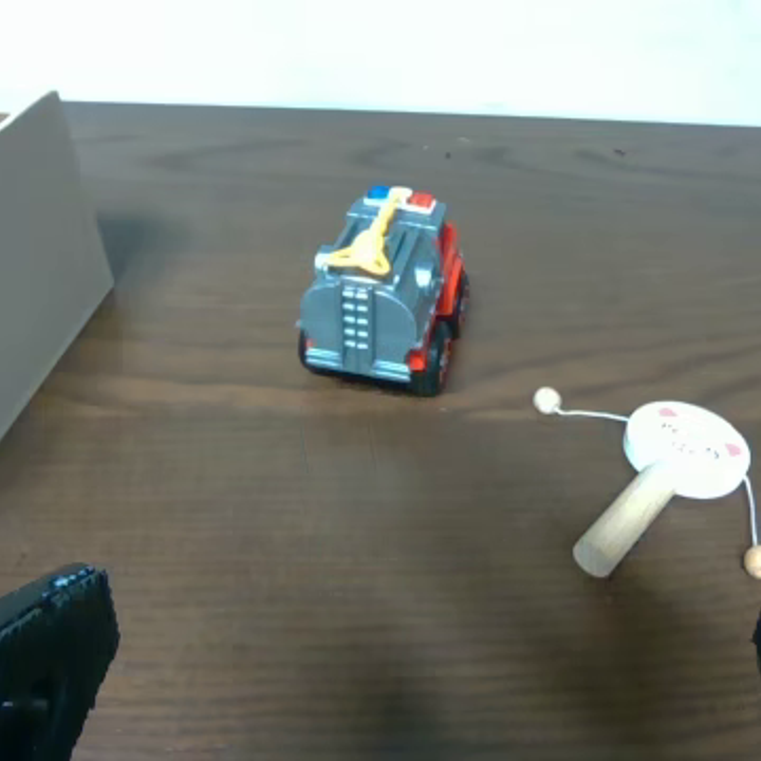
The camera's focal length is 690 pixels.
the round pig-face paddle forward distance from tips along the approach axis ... 164 millimeters
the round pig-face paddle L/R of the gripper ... Right
